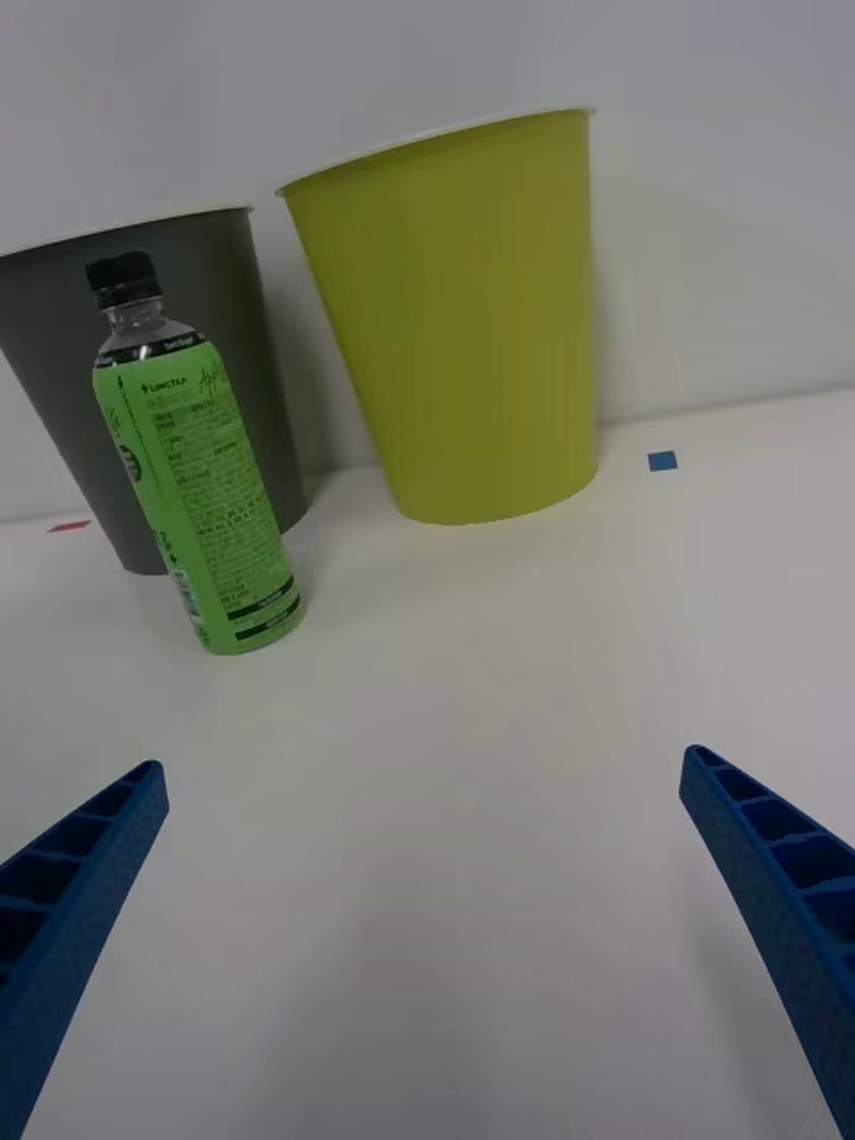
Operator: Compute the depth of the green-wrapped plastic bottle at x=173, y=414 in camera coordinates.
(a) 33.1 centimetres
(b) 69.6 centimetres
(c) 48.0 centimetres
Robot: (a)
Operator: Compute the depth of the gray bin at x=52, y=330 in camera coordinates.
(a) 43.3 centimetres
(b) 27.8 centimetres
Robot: (a)
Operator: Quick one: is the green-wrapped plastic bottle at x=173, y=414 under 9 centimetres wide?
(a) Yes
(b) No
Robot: (a)
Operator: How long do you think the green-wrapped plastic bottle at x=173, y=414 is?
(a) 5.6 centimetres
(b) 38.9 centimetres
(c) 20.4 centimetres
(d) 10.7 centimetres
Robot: (c)
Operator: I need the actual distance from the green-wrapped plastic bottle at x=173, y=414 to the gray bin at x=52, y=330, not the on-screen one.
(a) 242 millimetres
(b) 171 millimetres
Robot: (b)
